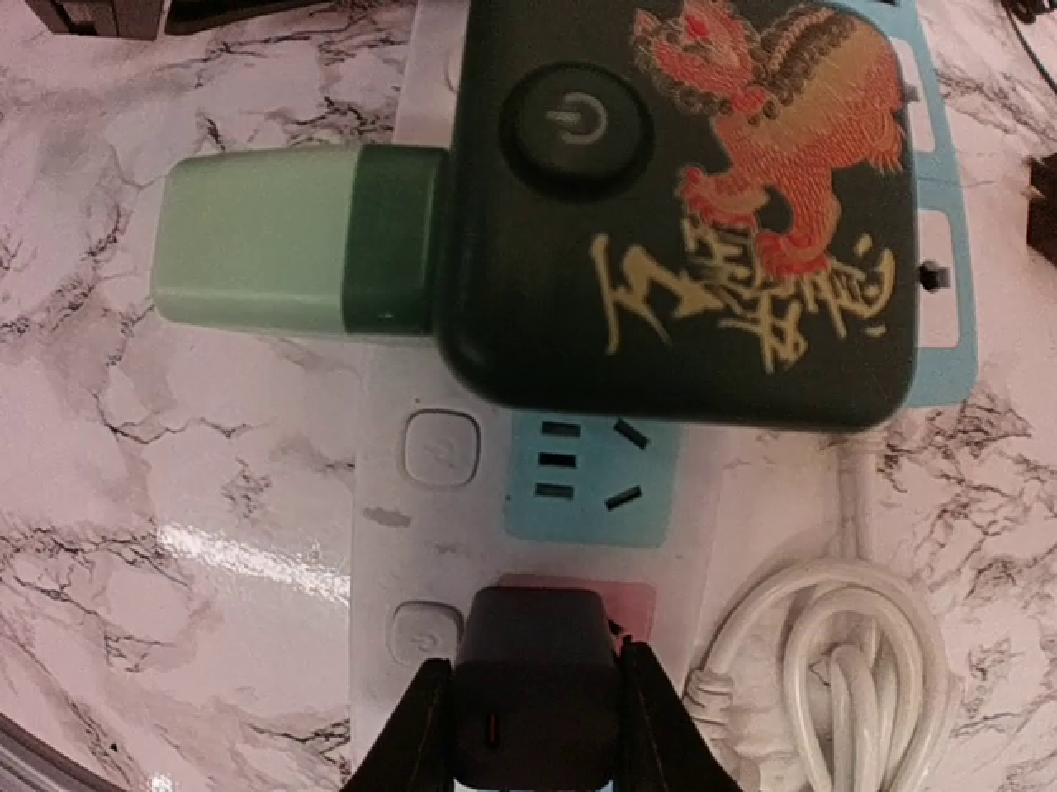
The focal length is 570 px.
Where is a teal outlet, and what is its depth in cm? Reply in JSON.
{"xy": [587, 479], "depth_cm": 11.1}
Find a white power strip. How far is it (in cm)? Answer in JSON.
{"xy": [388, 546], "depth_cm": 11.3}
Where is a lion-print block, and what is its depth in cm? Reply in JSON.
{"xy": [677, 198], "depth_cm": 5.3}
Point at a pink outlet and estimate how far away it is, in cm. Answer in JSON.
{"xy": [635, 606], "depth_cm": 11.4}
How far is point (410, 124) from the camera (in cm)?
11.2
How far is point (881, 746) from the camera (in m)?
0.126
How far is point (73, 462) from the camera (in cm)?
14.8
